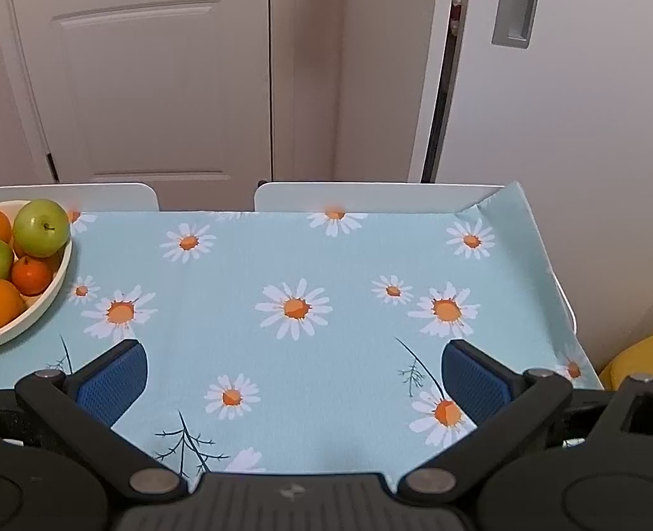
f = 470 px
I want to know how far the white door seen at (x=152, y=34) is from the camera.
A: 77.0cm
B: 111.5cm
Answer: B: 111.5cm
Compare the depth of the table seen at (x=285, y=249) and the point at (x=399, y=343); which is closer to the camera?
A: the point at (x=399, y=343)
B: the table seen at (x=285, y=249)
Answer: A: the point at (x=399, y=343)
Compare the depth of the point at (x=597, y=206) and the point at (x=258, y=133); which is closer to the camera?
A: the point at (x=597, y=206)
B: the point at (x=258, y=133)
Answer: A: the point at (x=597, y=206)
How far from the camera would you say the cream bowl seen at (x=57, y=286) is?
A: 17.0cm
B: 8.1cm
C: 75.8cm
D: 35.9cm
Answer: D: 35.9cm
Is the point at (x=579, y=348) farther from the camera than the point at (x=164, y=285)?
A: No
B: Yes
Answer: A: No
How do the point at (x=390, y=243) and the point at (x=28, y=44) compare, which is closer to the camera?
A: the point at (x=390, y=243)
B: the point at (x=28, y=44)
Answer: A: the point at (x=390, y=243)
